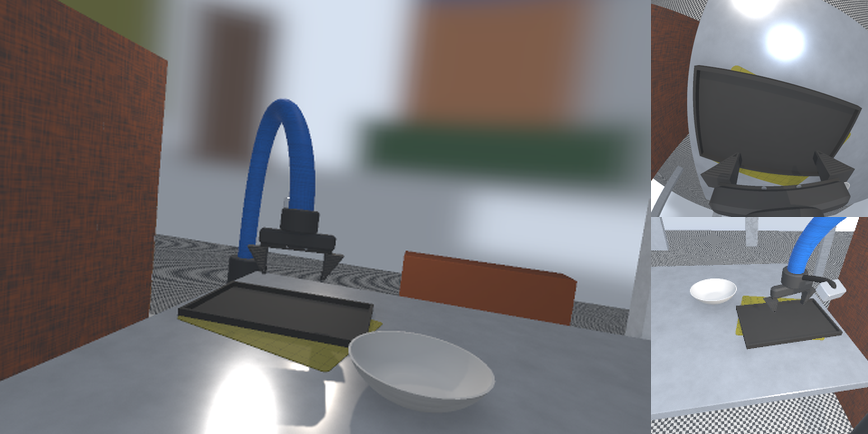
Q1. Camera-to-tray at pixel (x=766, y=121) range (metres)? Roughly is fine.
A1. 0.20 meters

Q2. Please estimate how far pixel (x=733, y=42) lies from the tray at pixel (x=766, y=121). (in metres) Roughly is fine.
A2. 0.14 meters

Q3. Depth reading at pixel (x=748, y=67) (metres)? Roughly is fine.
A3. 0.17 meters

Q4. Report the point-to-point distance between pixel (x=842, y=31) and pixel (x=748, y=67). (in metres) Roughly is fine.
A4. 0.17 meters

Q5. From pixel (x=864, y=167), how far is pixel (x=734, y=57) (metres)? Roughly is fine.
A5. 0.50 meters

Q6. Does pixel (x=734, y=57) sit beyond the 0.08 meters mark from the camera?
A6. yes

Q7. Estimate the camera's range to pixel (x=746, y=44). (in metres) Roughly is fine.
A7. 0.15 meters

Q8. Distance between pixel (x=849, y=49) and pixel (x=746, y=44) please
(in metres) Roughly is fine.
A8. 0.17 meters

